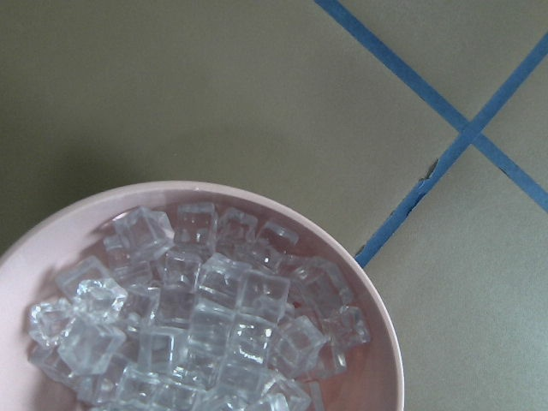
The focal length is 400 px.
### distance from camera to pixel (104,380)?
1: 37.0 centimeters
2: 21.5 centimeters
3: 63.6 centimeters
2: 21.5 centimeters

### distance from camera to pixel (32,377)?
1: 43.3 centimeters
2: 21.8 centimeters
2: 21.8 centimeters

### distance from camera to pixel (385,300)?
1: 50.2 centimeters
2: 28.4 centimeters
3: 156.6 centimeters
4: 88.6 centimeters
2: 28.4 centimeters

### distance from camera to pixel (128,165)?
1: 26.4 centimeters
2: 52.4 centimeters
1: 26.4 centimeters

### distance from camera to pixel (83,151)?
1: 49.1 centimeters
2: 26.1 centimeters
2: 26.1 centimeters

